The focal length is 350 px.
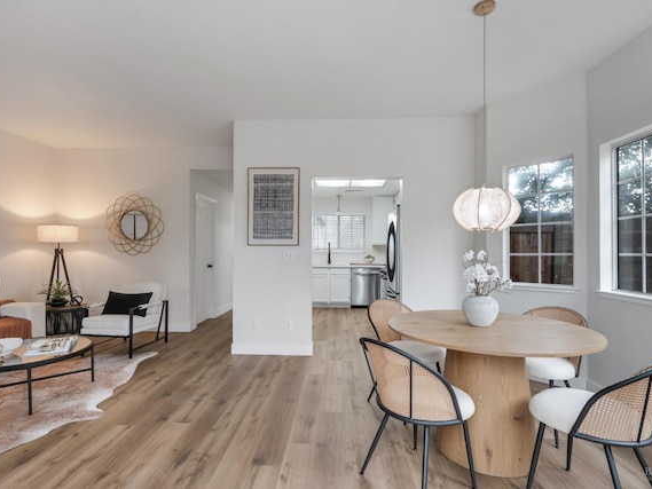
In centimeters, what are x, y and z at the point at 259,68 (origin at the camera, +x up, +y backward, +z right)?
(142, -277, -54)

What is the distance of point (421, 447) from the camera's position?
2127mm

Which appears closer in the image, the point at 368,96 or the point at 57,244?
the point at 368,96

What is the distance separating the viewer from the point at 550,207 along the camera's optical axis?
3.18 m

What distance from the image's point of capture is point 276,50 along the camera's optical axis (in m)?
2.53

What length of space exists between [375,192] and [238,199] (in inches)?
152

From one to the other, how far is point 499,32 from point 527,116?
1.17 meters

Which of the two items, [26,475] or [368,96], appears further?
[368,96]

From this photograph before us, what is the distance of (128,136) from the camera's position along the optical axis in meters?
4.39

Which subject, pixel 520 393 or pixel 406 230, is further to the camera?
pixel 406 230

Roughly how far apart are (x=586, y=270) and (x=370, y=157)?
7.39 ft

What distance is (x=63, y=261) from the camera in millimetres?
4509

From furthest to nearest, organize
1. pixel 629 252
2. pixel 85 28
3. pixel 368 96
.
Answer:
pixel 368 96 → pixel 629 252 → pixel 85 28

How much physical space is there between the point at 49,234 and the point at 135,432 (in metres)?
3.30

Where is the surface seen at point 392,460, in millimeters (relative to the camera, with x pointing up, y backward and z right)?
(-1234, -1977, 377)

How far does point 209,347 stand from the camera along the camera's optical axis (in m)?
4.14

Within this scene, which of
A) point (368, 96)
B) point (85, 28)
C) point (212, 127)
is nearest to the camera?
point (85, 28)

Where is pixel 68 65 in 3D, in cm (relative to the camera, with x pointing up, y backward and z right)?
(140, -267, -203)

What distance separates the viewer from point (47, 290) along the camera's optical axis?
4630 mm

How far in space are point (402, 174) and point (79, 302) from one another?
4.32m

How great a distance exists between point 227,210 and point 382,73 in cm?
447

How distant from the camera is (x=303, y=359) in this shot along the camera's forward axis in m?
3.75

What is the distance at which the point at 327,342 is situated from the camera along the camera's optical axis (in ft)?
14.4
